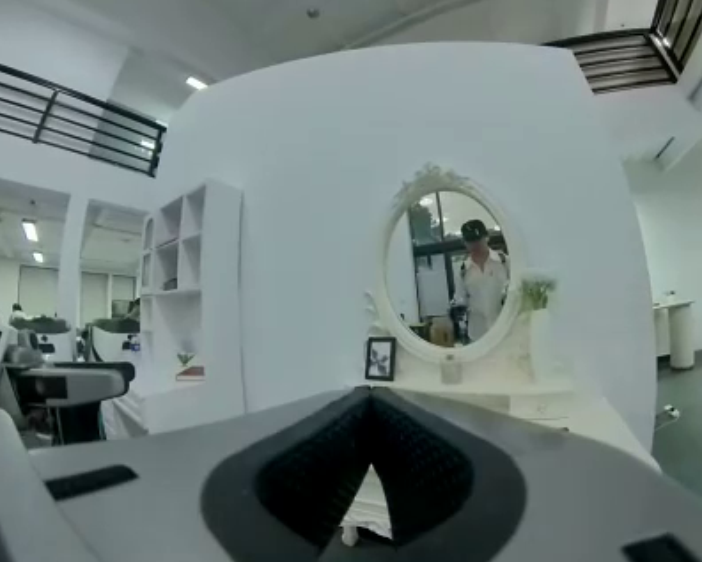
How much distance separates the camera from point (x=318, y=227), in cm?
127.5 cm
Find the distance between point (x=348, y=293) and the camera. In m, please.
1.150 m
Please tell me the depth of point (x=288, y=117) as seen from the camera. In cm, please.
151.1 cm
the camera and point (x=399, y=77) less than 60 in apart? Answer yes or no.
yes
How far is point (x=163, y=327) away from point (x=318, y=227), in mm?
1401 mm
